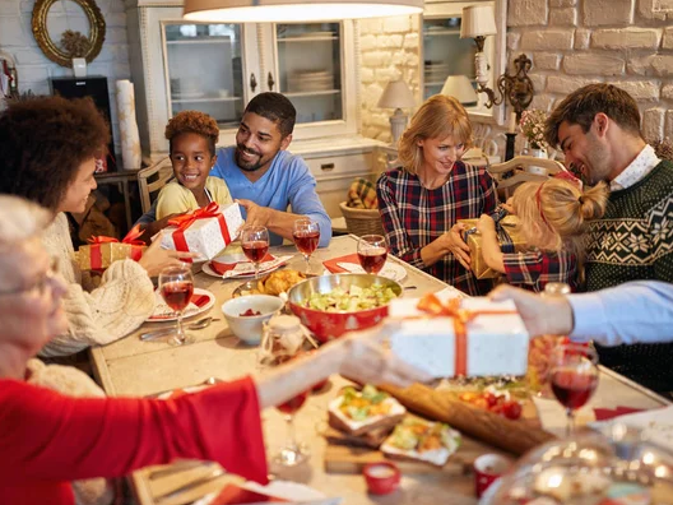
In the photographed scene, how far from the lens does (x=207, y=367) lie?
5.27 ft

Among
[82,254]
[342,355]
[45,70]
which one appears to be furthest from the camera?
[45,70]

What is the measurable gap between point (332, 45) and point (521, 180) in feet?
8.08

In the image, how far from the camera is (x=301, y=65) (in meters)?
4.95

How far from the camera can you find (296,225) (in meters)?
2.14

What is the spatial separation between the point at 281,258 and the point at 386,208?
566 mm

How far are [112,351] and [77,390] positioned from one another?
38cm

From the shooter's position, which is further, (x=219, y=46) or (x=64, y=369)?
(x=219, y=46)

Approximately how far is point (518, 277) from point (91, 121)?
1343 millimetres

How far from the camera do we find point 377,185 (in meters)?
2.83

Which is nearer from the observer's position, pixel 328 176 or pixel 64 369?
pixel 64 369

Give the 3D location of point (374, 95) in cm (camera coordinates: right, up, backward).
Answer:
(28, 118, -516)

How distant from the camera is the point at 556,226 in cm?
211

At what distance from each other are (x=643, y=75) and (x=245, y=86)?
2.58 meters

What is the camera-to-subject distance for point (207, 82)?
4691 mm

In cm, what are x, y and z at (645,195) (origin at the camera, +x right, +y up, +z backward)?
(89, 16, -200)

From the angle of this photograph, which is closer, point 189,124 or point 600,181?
point 600,181

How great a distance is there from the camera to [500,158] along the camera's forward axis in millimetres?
3982

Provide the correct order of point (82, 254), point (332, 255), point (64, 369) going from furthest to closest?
1. point (332, 255)
2. point (82, 254)
3. point (64, 369)

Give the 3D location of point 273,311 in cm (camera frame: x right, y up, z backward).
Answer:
(-16, -15, -176)

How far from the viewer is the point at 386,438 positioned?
4.09 ft

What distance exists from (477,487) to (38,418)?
0.69m

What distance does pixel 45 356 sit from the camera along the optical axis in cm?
178
